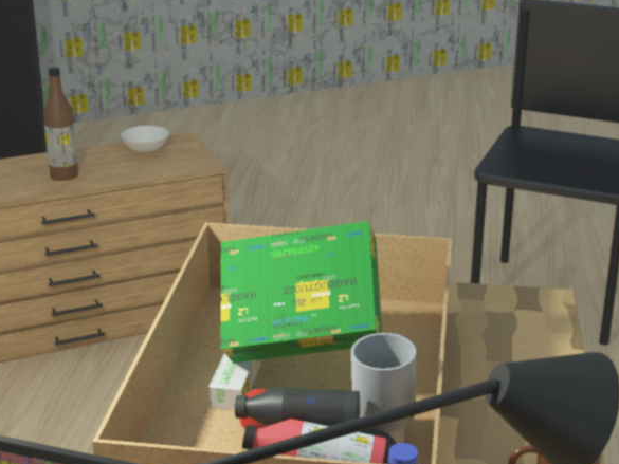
**Say whether the mug at pixel x=384, y=382 is located less than 3ft from the camera that shot this.
Options: No | Yes**
No

**Compare the box at pixel x=299, y=292 with the surface at x=472, y=392: which one is closer to the camera?
Options: the box at pixel x=299, y=292 | the surface at x=472, y=392**
the surface at x=472, y=392

**How much further away from here is the surface at x=564, y=315 than the surface at x=292, y=460?
Options: 3ft | 2ft**
2ft

**What depth does the camera see the bottle at pixel x=299, y=406 at?
Options: 18ft | 5ft | 2ft | 9ft**
5ft

**What depth would a depth sensor at the camera report for the surface at x=335, y=410?
Options: 2ft | 1ft | 5ft | 3ft**
5ft

**Tell me which of the surface at x=215, y=391 and the surface at x=204, y=316 is more distant from the lens.
Options: the surface at x=215, y=391 | the surface at x=204, y=316**
the surface at x=204, y=316

**What's the length of the vector from the surface at x=204, y=316 to the surface at x=564, y=315 in feet? Roughly is fine.**
2ft

**Looking at this photo, what's the depth of the surface at x=357, y=325?
Options: 3ft | 5ft**
5ft

